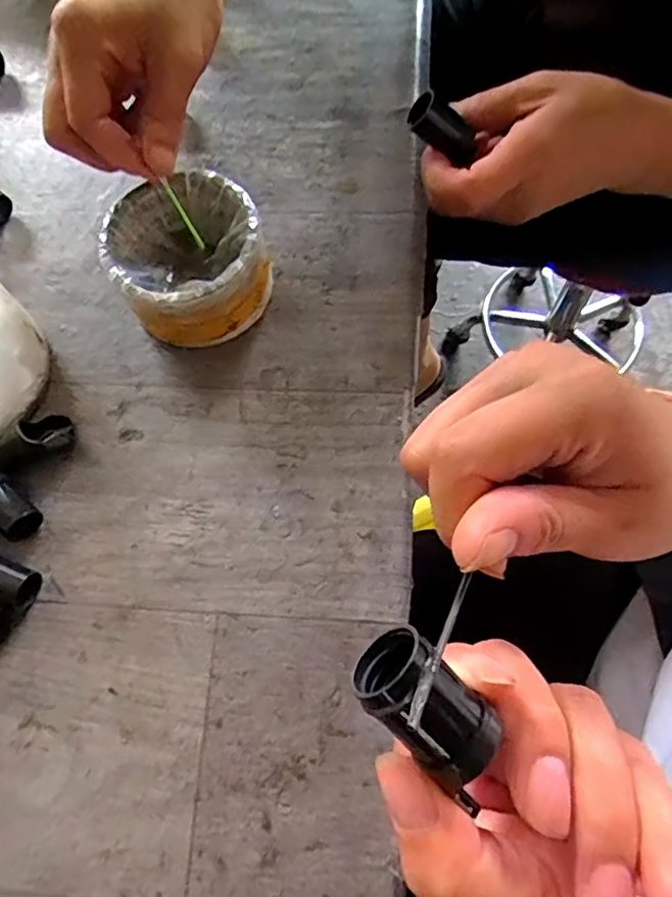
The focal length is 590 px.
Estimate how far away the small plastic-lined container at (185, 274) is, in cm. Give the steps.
Edge pixels: (185, 170), (185, 348)
True span ≈ 10.2 cm
Span in pixels = 348 - 170 = 178 px
Distance = focal length · true span / span in pixels = 590 · 10.2 / 178 = 33.8 cm
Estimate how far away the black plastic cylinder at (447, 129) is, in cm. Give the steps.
Edge pixels: (412, 105), (476, 156)
True span ≈ 4.3 cm
Span in pixels = √((476 - 412)² + (156 - 105)²) = 82 px
Distance = focal length · true span / span in pixels = 590 · 4.3 / 82 = 30.9 cm
